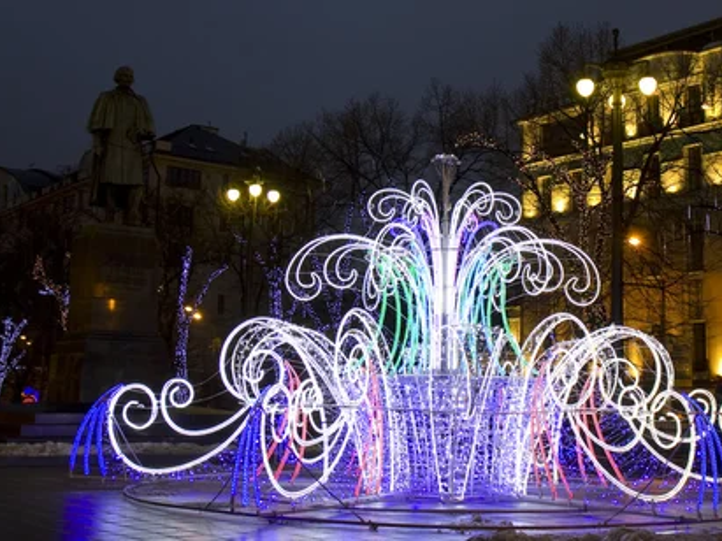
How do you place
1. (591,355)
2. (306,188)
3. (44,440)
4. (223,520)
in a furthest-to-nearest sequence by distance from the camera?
(306,188), (44,440), (591,355), (223,520)

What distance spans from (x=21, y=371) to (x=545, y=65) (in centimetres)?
2861

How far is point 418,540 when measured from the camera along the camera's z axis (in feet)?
31.5

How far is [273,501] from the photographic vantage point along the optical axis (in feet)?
40.6

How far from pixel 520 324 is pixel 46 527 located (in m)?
38.3

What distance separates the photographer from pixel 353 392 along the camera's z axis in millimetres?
13127

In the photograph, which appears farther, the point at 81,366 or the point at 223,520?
the point at 81,366

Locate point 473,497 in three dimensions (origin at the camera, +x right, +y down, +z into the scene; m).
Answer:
(1.37, 2.78, 12.62)

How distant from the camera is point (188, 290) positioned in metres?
50.9

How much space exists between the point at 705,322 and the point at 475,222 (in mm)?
29422

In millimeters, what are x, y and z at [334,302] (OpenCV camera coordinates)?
(-1127, 1397, 44690)

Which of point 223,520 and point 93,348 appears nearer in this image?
point 223,520

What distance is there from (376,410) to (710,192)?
99.3 feet

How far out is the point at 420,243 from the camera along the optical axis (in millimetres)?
13463

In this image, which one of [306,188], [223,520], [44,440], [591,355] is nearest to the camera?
[223,520]

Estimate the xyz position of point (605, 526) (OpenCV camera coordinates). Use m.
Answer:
(2.47, 2.59, 10.39)

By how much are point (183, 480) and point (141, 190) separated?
27.2ft

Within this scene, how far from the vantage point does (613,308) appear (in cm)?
1635

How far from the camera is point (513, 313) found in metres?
48.8

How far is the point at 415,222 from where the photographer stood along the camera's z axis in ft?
45.8

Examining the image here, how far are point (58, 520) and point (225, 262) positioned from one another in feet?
108

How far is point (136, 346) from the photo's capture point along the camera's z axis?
21100 mm

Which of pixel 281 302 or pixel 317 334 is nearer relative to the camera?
pixel 317 334
